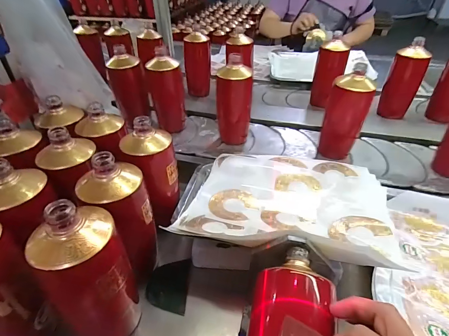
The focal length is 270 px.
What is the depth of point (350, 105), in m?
0.55
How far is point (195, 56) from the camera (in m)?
0.80
